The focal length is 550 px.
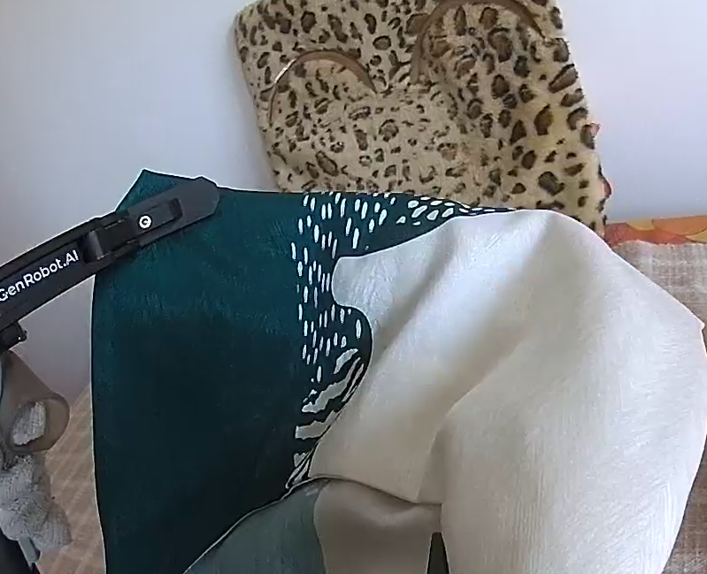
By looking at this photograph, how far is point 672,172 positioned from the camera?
515 mm

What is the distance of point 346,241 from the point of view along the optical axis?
8.30 inches

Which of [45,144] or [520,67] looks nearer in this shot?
[520,67]

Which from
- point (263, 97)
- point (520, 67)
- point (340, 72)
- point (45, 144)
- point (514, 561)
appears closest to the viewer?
point (514, 561)

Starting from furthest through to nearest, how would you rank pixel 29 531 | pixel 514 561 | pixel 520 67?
pixel 520 67 → pixel 29 531 → pixel 514 561

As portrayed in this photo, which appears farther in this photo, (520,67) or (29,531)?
(520,67)

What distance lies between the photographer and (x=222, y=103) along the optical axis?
704 mm

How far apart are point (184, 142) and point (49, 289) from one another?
0.657 metres

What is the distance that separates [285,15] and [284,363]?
0.495 meters

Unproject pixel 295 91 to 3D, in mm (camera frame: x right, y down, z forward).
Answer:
(-73, -227, 602)

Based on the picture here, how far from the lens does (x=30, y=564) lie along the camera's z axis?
182 millimetres

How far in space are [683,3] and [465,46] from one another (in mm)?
226

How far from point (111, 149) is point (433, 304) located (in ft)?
2.717

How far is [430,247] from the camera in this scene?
0.184m

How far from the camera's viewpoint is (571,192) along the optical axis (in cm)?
47.4

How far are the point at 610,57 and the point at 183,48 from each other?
0.530m

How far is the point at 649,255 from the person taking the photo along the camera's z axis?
0.407m

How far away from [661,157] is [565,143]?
143 millimetres

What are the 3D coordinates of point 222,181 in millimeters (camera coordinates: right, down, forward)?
(-192, -157, 773)

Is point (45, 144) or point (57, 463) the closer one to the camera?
point (57, 463)

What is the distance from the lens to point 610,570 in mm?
71

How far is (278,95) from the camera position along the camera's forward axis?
2.014 ft

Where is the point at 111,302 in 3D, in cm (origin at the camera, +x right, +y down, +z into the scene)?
(-9.8, 0.2, 20.6)
